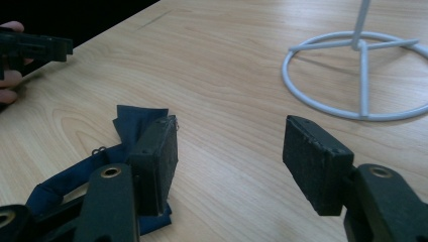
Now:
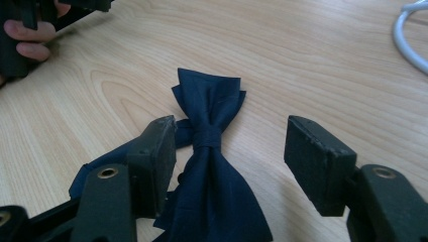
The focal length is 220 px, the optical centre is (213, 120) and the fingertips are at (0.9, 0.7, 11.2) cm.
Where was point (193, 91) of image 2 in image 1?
[126, 122]
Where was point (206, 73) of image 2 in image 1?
[140, 106]
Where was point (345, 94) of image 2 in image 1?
[242, 115]
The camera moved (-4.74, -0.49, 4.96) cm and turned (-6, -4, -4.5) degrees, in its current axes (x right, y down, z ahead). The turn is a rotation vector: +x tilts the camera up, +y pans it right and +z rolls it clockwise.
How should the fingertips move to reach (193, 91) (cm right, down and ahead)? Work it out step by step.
Match in image 1: (126, 122)
Lens distortion: small
Corrected for the turn = (126, 122) rotated by (6, 4, 4.5) degrees = (144, 93)
Shift in x = 144 - 193 = -49 px
Pixels from centre = 144 - 213 = -69 px
Depth = (focal length * move right - pixels from centre * move ahead) / shift = (220 * (-4.74) - (-69) * 4.96) / (-49) = (-1042.8 - (-342.24)) / (-49) = -700.56 / (-49) = 14.3 cm
Right of the camera = (x - centre x) * depth / focal length = (193 - 213) * 14.3 / 220 = -1.3 cm
Down from the camera = (y - centre y) * depth / focal length = (91 - 120) * 14.3 / 220 = -1.9 cm
Offset = (right, down, depth) - fingertips = (-1.3, -1.9, 14.3) - (0.9, 0.7, 11.2) = (-2.2, -2.6, 3.1) cm
Would closing now pinch that exact spot? no
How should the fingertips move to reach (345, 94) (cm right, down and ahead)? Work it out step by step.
Match in image 1: (242, 115)
Lens distortion: small
Corrected for the turn = (242, 115) rotated by (6, 4, 4.5) degrees = (259, 95)
Shift in x = 259 - 345 = -86 px
Pixels from centre = 259 - 213 = 46 px
Depth = (focal length * move right - pixels from centre * move ahead) / shift = (220 * (-4.74) - 46 * 4.96) / (-86) = (-1042.8 - 228.16) / (-86) = -1270.96 / (-86) = 14.8 cm
Right of the camera = (x - centre x) * depth / focal length = (345 - 213) * 14.8 / 220 = 8.9 cm
Down from the camera = (y - centre y) * depth / focal length = (94 - 120) * 14.8 / 220 = -1.7 cm
Offset = (right, down, depth) - fingertips = (8.9, -1.7, 14.8) - (0.9, 0.7, 11.2) = (8.0, -2.4, 3.6) cm
Would closing now pinch that exact spot? no
